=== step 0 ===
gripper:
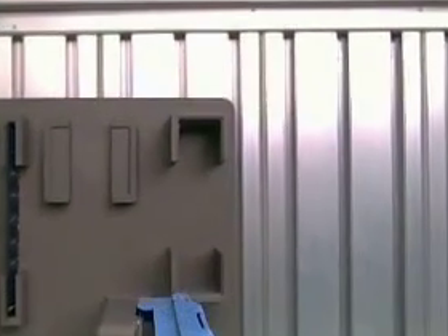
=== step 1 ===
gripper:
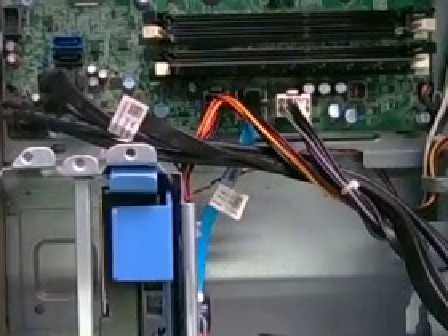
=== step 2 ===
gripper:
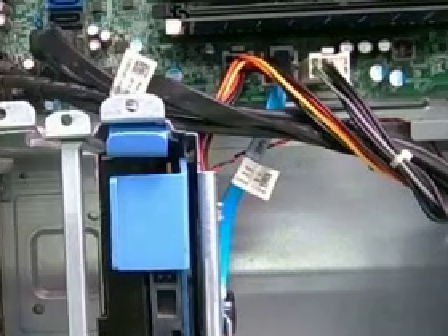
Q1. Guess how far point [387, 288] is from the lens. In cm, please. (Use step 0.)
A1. 47.6

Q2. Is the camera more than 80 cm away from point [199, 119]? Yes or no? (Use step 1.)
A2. no

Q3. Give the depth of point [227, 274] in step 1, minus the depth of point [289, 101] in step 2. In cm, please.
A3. 10.3

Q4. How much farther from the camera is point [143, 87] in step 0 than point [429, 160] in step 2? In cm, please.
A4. 19.2

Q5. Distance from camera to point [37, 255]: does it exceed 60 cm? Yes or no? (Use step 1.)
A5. no

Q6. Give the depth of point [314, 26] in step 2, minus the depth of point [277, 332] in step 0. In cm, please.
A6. -16.5

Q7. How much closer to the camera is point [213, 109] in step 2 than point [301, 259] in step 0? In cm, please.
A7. 22.3

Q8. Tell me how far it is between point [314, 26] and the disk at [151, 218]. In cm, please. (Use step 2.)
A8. 16.4

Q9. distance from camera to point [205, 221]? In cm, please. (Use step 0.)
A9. 45.4

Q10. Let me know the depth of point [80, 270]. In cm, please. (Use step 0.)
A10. 44.3

